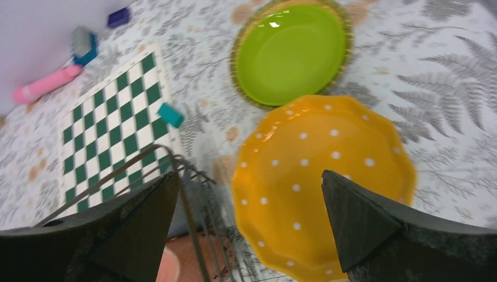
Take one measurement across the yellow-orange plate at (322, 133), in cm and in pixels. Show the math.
Actual size ≈ 19.2 cm
Edge pixels: (257, 255), (376, 113)
Apparent size = √((376 - 257)² + (255 - 113)²) = 185 px
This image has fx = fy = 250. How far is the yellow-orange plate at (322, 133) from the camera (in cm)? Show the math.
Distance = focal length × actual size / apparent size = 250 × 19.2 / 185 = 25.9 cm
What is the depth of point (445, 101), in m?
0.277
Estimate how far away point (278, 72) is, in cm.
35.3
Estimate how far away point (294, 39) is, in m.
0.351
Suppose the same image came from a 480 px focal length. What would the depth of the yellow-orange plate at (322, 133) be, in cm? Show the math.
Distance = focal length × actual size / apparent size = 480 × 19.2 / 185 = 49.8 cm
